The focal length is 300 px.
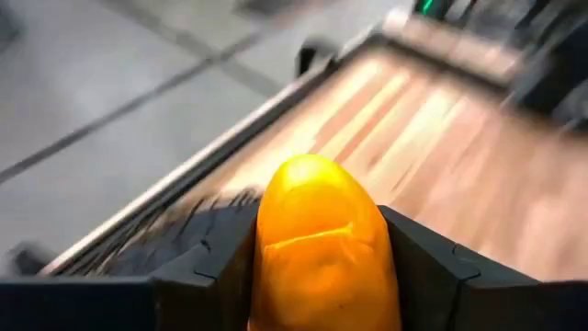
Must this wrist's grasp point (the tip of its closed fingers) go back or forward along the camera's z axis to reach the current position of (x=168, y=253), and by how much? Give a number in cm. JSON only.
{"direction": "forward", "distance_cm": 25.1}

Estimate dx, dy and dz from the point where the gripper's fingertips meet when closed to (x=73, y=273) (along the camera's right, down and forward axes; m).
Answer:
(-0.261, 0.100, 0.222)

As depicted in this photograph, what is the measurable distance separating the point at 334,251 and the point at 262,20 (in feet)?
9.387

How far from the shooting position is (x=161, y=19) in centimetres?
249.4

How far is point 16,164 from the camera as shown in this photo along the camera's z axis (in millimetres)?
1479

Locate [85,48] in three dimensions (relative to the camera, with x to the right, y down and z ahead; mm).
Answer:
(-1546, -880, 2166)

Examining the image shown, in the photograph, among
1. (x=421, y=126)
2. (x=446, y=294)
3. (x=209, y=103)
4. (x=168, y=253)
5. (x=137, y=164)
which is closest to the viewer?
(x=446, y=294)

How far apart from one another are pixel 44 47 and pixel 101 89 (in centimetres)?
74.3

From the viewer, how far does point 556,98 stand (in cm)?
54.0

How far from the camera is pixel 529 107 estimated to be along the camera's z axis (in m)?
0.573

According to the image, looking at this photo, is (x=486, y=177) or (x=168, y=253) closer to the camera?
(x=168, y=253)

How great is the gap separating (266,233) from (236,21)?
283.2 centimetres

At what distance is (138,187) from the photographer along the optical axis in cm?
143.3

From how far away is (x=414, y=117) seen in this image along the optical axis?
1.865ft

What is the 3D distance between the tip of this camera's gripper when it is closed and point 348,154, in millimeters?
399

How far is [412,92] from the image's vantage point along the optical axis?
0.617m

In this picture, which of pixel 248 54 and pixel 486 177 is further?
pixel 248 54

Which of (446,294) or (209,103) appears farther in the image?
(209,103)

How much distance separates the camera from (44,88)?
185.1 cm

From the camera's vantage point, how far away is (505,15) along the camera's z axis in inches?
82.22

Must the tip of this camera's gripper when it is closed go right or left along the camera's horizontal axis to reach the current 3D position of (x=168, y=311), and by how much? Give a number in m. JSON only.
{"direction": "left", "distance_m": 0.028}

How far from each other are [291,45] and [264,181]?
214.9cm

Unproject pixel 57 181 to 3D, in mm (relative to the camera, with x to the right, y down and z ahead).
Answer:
(-1159, 66, 1430)

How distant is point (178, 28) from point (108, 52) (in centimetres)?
57.9

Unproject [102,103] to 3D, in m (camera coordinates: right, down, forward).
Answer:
(-1.179, -0.393, 1.798)

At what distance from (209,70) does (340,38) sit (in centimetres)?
113.1

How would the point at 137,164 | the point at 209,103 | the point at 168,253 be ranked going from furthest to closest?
the point at 209,103 → the point at 137,164 → the point at 168,253
